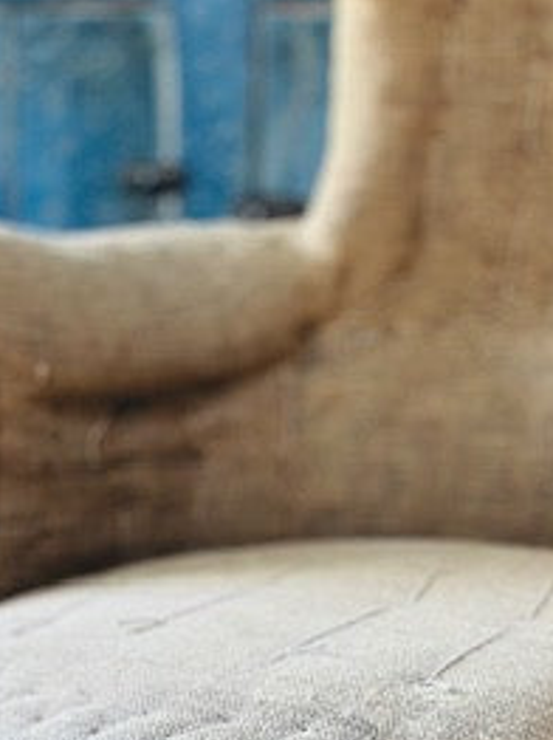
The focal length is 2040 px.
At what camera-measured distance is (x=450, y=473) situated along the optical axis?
1.79 m

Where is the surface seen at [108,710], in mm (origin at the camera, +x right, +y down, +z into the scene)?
(-105, 211, 1256)

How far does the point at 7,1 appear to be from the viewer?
237cm

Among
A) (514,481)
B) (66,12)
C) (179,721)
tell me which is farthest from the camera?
(66,12)

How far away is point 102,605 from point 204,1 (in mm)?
1045

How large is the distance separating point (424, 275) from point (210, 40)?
0.56 metres

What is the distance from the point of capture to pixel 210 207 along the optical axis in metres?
2.33

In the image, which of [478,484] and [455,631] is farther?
[478,484]

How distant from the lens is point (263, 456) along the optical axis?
180cm

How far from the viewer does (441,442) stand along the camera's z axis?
5.92 ft

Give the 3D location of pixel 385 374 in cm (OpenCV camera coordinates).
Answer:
(10, 0, 184)

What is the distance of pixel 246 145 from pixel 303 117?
71mm

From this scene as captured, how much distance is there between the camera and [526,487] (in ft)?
5.80

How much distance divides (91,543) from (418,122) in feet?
1.66

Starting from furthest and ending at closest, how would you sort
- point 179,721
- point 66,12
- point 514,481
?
1. point 66,12
2. point 514,481
3. point 179,721

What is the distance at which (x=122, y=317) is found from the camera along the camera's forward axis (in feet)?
5.64

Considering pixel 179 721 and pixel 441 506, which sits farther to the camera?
pixel 441 506

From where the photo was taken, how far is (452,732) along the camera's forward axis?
117 centimetres

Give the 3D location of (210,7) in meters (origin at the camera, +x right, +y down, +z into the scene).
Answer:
(-0.07, -0.40, 2.32)

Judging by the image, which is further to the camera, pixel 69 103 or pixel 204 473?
pixel 69 103

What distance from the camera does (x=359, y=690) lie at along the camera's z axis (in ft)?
4.01

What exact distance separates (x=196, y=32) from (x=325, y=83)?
161mm

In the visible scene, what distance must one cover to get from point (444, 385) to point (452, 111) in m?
0.26
